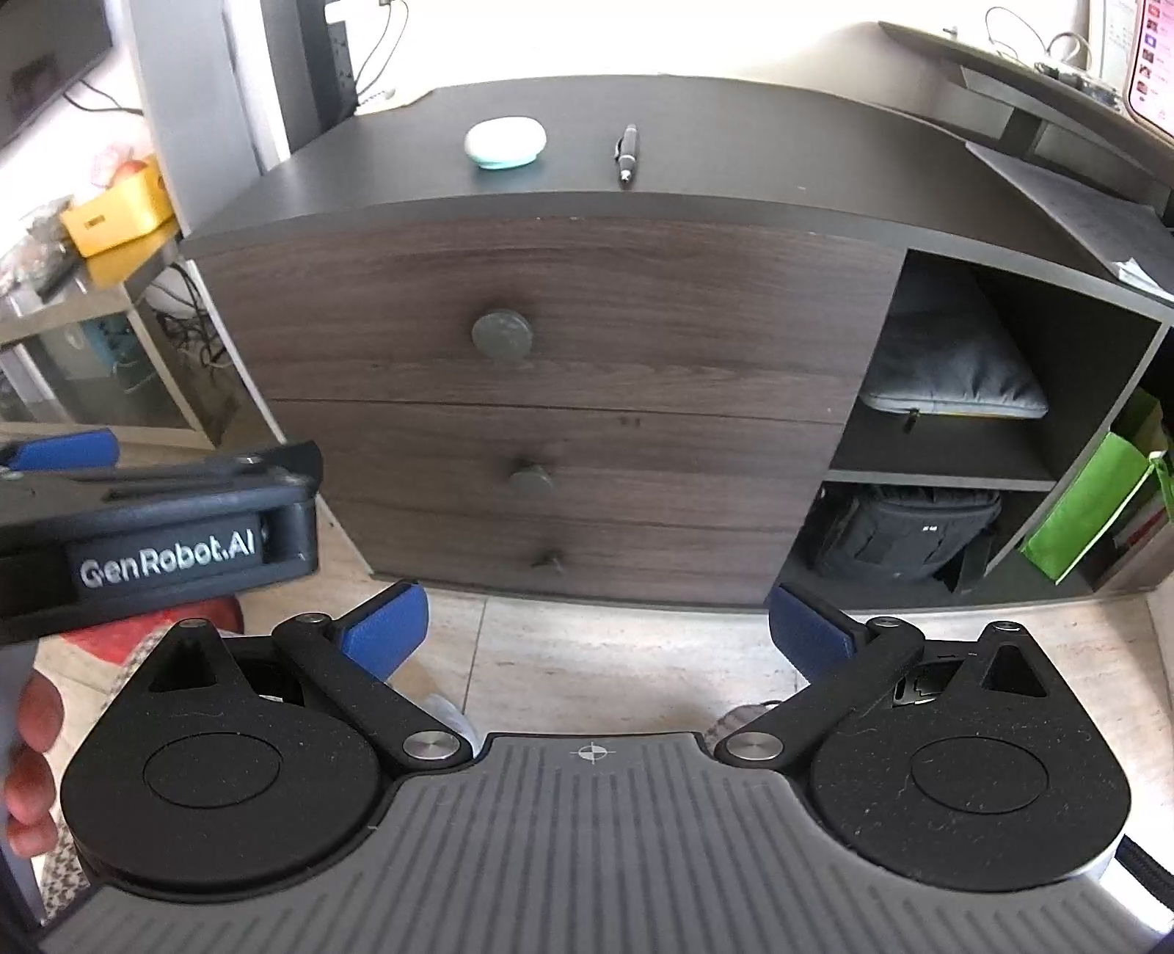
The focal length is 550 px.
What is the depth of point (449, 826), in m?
0.044
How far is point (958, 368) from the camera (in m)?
0.514
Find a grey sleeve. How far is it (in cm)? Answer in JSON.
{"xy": [951, 368], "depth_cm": 51.5}
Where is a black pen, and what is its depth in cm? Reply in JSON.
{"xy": [628, 153], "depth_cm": 33.9}
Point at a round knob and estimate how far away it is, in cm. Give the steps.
Pixel: (501, 335)
Edges: (471, 336), (533, 336)
Apparent size = 533 − 471 = 62 px
True size ≈ 4.5 cm
Distance from the camera = focal length × true size / apparent size = 550 × 4.5 / 62 = 39.9 cm
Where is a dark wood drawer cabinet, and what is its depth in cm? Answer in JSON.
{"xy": [558, 323], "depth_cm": 38.8}
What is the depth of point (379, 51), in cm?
54.0
